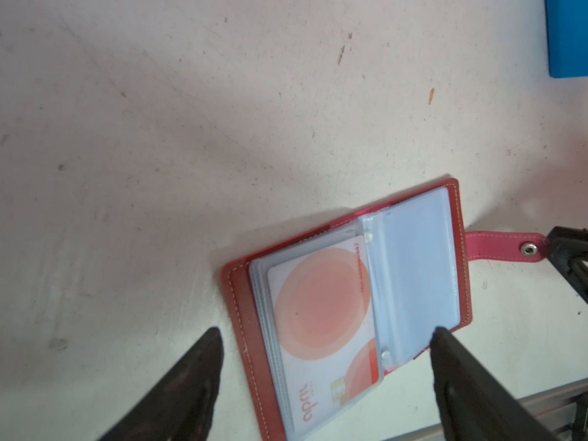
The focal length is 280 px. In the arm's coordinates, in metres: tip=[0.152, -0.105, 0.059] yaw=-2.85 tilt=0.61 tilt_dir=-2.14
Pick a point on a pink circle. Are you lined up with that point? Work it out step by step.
Pink circle: at (325, 293)
Spot straight below the gripper: (282, 296)
Offset right in the image ~ 0.023 m
Offset up in the image ~ -0.004 m
Image right, in the arm's axes = (cos(yaw), sin(yaw)) = (cos(-2.85), sin(-2.85)) = (-0.958, -0.287)
Image up, in the arm's axes = (-sin(yaw), cos(yaw)) = (0.287, -0.958)
Move = offset right * image right + offset up * image up = 0.023 * (-0.958, -0.287) + (-0.004) * (0.287, -0.958) = (-0.023, -0.003) m
New position = tip + move = (0.152, -0.105) + (-0.023, -0.003) = (0.129, -0.108) m
Length of the move = sqrt((-0.023)**2 + (-0.003)**2) = 0.023 m
Lined up (within 0.02 m)? 0.023 >= 0.02, so no
